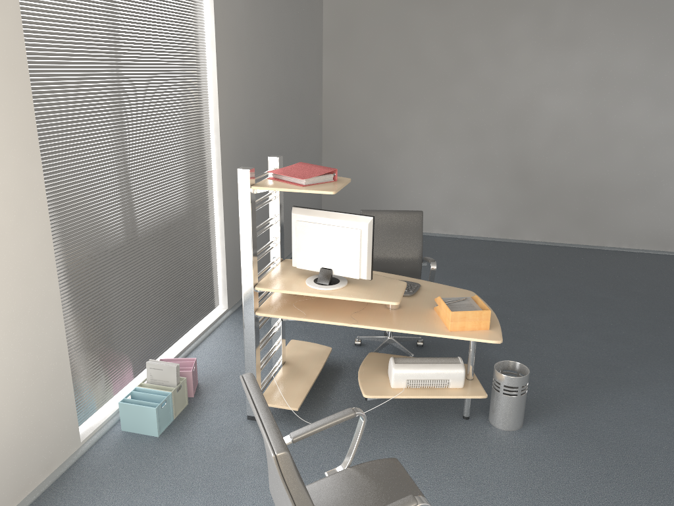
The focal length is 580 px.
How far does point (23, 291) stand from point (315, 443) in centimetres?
177

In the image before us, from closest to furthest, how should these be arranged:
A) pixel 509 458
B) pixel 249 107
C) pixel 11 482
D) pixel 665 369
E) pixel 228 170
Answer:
pixel 11 482
pixel 509 458
pixel 665 369
pixel 228 170
pixel 249 107

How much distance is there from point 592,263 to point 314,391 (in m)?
4.17

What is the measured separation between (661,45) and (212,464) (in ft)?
20.9

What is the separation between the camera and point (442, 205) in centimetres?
755

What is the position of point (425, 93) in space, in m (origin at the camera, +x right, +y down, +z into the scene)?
(1.09, -1.96, 7.19)

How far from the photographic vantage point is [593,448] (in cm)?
340

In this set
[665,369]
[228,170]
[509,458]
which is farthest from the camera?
[228,170]

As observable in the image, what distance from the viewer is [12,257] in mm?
2697

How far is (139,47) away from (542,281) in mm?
4438

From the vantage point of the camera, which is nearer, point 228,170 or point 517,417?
point 517,417

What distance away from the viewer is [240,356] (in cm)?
442

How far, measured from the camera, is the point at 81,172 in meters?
3.22

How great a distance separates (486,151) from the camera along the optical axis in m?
7.22

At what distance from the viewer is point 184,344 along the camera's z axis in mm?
4477

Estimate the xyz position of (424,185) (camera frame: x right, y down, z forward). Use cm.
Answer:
(113, -87, 753)

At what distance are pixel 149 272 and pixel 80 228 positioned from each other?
0.80 metres

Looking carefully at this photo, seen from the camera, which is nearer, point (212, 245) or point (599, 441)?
point (599, 441)

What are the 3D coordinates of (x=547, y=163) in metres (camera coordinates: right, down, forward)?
(2.56, -1.09, 7.08)

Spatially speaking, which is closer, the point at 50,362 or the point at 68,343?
the point at 50,362

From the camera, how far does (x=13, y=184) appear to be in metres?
2.67

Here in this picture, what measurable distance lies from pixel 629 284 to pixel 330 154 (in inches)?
153

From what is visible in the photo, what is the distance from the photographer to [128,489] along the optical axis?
302 centimetres
